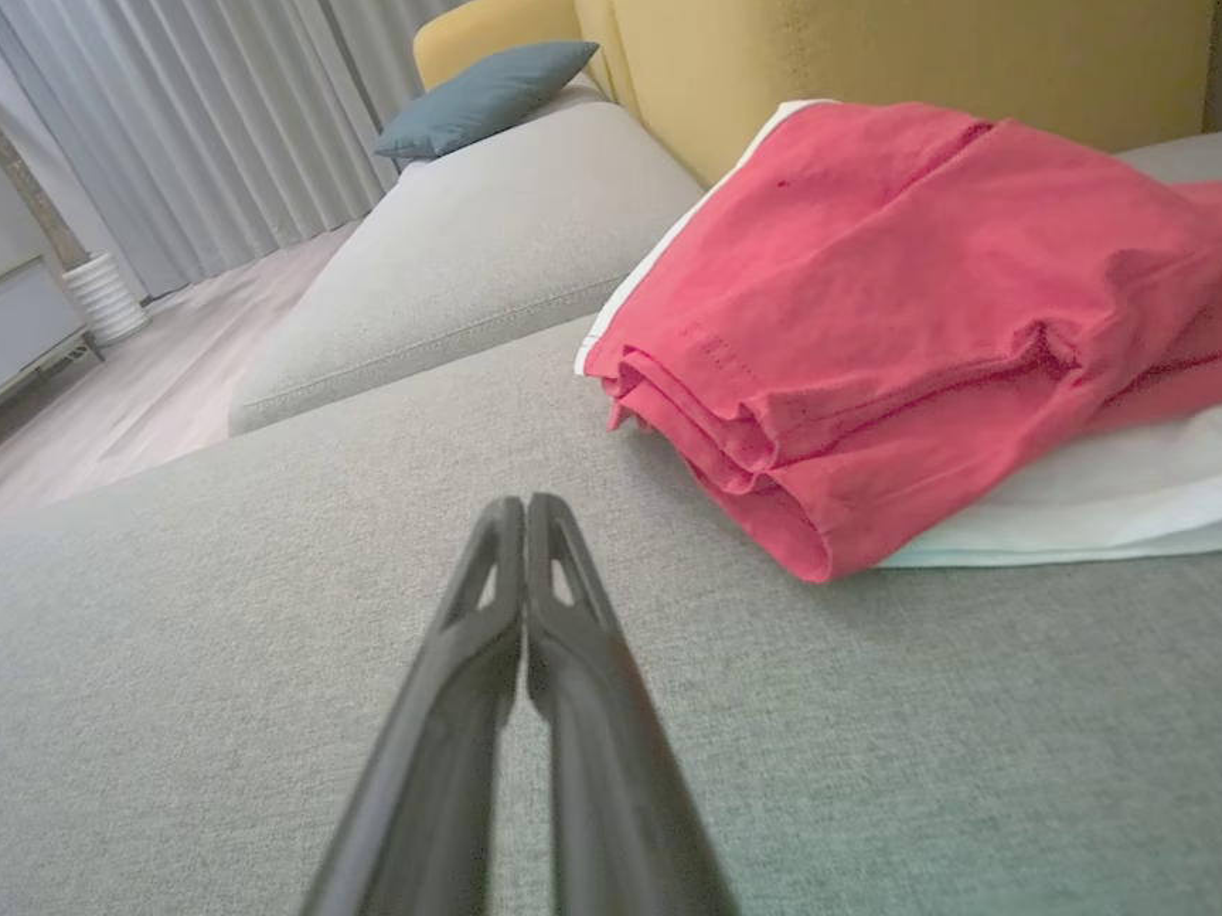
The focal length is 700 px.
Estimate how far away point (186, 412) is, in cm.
193.3
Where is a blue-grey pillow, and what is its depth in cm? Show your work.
Pixel: (480, 104)
Edge pixels: (389, 158), (581, 41)
Span in the image = √((581 - 389)² + (158 - 41)²) = 225 px
Actual span ≈ 54.6 cm
Depth = focal length · actual span / span in the image = 700 · 54.6 / 225 = 169.9 cm
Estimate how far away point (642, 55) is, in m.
1.123
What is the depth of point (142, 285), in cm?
398.2
